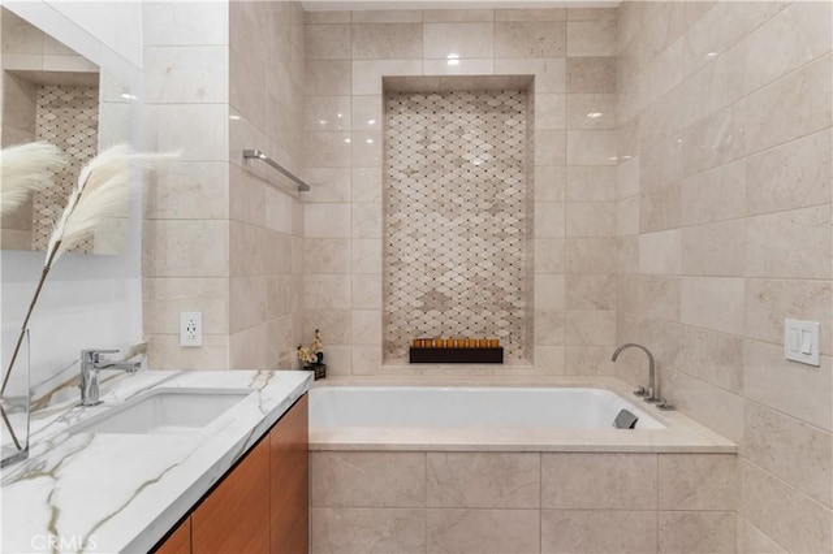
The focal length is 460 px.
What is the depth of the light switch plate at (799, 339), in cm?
133.4
